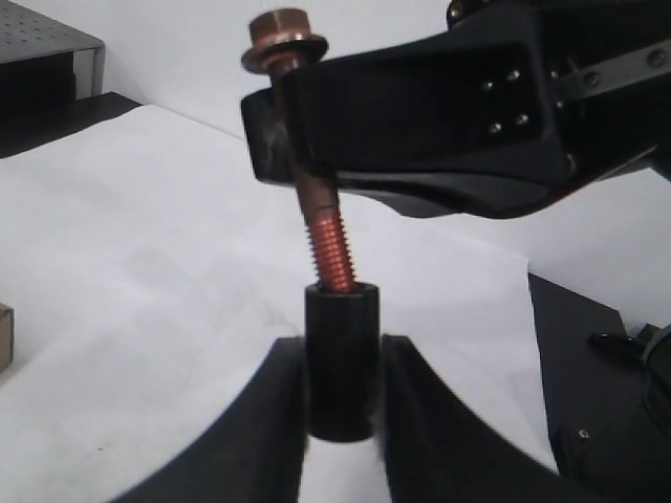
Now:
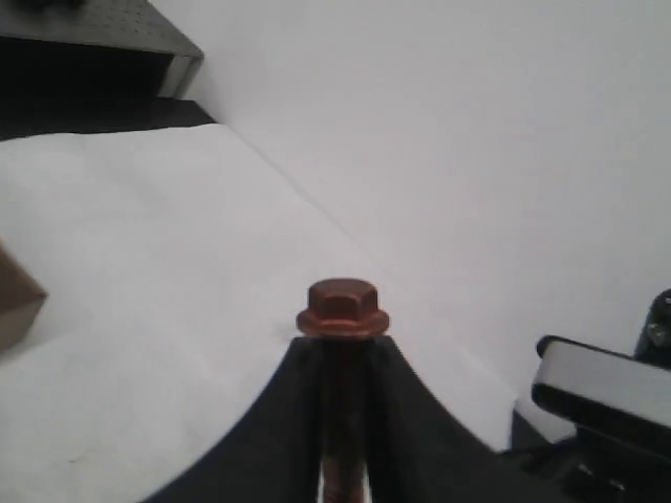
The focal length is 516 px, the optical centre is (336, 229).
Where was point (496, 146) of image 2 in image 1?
[414, 25]
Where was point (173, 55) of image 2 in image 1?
[71, 52]
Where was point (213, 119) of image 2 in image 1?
[138, 103]
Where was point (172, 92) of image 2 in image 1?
[89, 90]
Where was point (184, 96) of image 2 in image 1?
[102, 91]
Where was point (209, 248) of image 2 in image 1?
[170, 224]
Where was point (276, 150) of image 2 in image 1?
[210, 110]
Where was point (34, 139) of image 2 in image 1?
out of view
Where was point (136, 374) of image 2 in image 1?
[130, 357]
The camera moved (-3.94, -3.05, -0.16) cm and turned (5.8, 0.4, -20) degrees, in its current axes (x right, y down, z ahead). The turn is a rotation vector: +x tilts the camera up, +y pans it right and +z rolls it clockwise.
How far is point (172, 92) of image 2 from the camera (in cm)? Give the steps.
Same point in image 1: (89, 90)
Lens distortion: small
Corrected for the turn = (89, 90) rotated by (-5.8, -0.4, 20) degrees = (144, 69)
Parallax in x = 144 - 172 = -28 px
Pixels from centre = 144 - 336 = -192 px
Depth = (focal length * move right - pixels from centre * move ahead) / parallax = (516 * (-3.94) - (-192) * (-0.16)) / (-28) = (-2033.04 - 30.72) / (-28) = -2063.76 / (-28) = 73.7 cm
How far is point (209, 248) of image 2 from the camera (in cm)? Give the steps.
Same point in image 1: (170, 224)
Lens distortion: small
Corrected for the turn = (170, 224) rotated by (-5.8, -0.4, 20) degrees = (169, 218)
Parallax in x = 169 - 209 = -40 px
Pixels from centre = 169 - 336 = -167 px
Depth = (focal length * move right - pixels from centre * move ahead) / parallax = (516 * (-3.94) - (-167) * (-0.16)) / (-40) = (-2033.04 - 26.72) / (-40) = -2059.76 / (-40) = 51.5 cm
